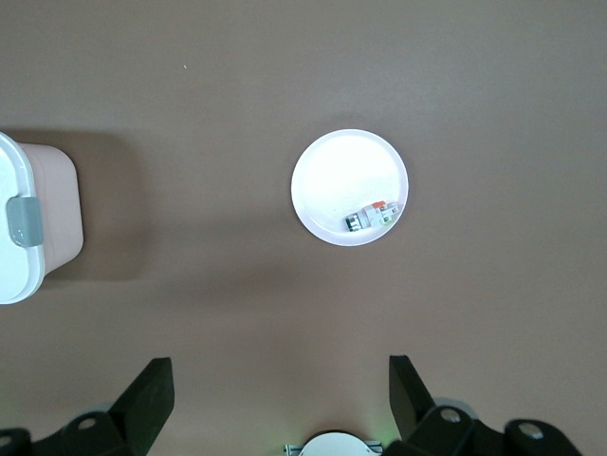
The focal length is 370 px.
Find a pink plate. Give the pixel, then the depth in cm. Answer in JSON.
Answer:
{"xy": [336, 176], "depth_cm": 59.2}

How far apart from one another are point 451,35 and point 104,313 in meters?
0.744

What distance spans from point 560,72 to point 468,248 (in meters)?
0.296

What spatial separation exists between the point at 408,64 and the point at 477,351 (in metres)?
0.497

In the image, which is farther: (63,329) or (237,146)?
(63,329)

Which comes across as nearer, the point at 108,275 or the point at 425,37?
the point at 425,37

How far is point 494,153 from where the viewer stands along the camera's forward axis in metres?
0.575

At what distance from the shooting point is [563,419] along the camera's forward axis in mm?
666

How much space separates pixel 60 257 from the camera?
565mm

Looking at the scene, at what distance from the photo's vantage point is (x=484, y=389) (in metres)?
0.661

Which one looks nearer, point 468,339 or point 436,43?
point 436,43

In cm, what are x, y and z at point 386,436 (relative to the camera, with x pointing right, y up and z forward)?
(15.3, -39.2, 69.1)

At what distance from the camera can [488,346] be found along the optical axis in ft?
2.108

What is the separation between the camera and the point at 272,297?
64.3cm

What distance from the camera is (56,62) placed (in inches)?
22.75

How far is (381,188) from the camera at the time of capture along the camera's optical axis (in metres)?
0.592

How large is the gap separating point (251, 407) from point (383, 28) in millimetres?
688

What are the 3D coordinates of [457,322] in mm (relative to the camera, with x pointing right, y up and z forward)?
(265, -162, 636)
